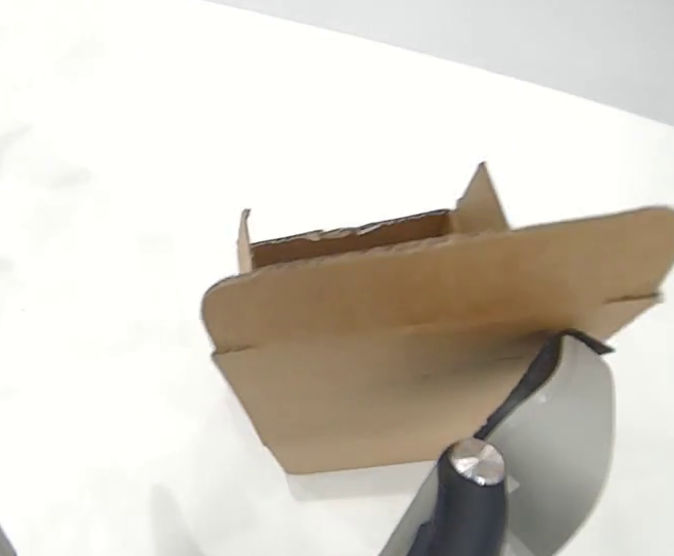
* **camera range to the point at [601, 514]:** 226 millimeters
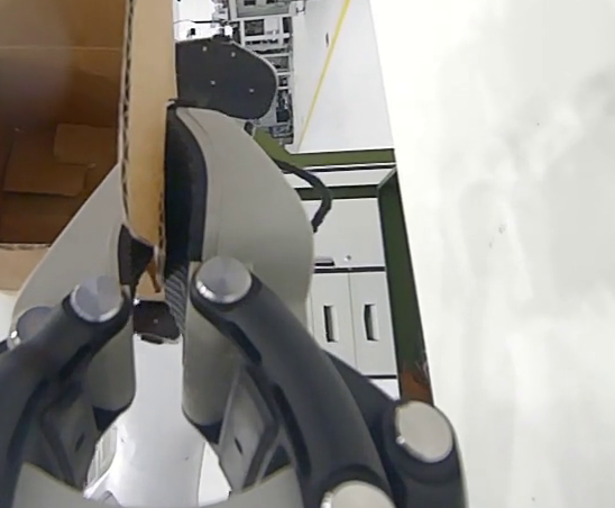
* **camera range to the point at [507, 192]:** 404 millimeters
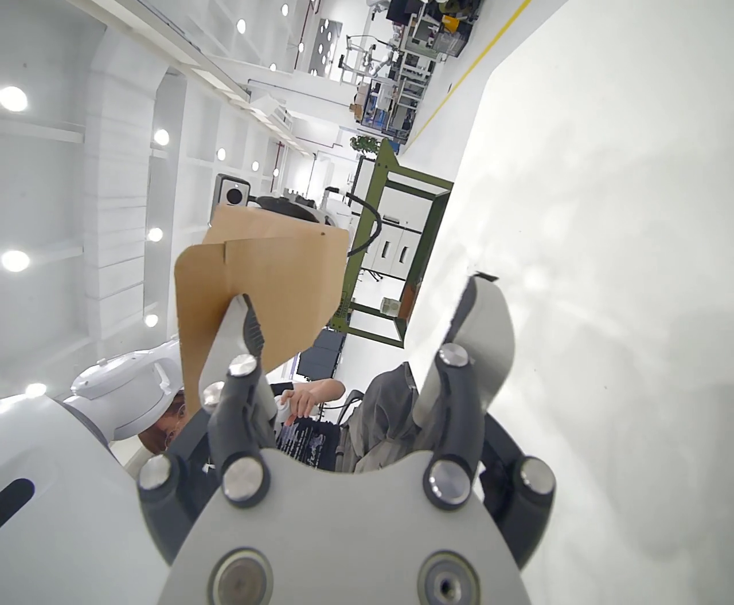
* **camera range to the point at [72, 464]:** 271 millimeters
